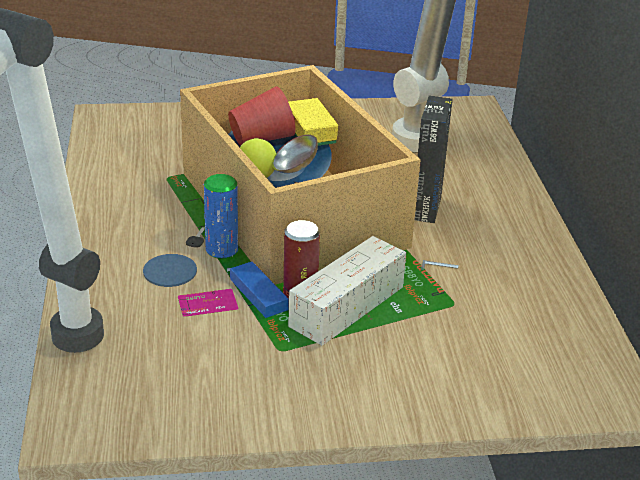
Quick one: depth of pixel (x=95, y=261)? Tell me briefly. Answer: Roughly 1.50 m.
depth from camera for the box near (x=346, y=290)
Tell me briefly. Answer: The depth is 1.58 m.
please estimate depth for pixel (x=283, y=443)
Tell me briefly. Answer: 1.41 m from the camera.
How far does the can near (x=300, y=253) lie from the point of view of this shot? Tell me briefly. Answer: Around 1.59 m.
